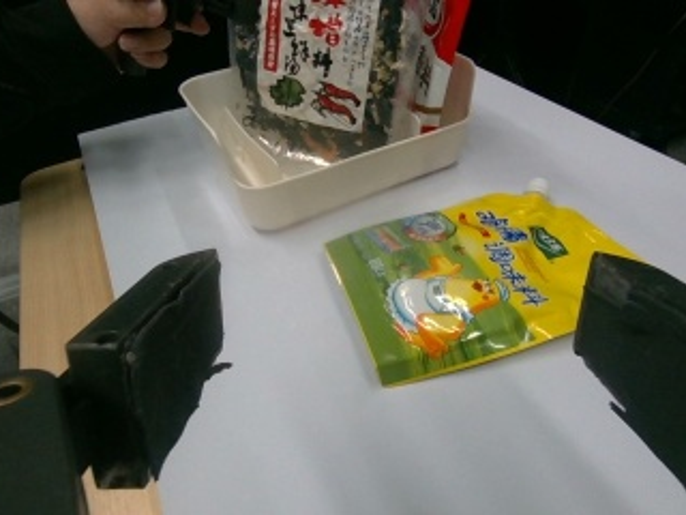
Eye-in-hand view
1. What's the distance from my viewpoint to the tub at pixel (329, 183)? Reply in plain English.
As far as I can tell, the tub at pixel (329, 183) is 377 millimeters from the camera.
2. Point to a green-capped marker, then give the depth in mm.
I can't tell, because I don't see any green-capped marker.
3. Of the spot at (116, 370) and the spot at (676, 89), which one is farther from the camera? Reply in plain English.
Of the spot at (676, 89) and the spot at (116, 370), the one sitting further away is the spot at (676, 89).
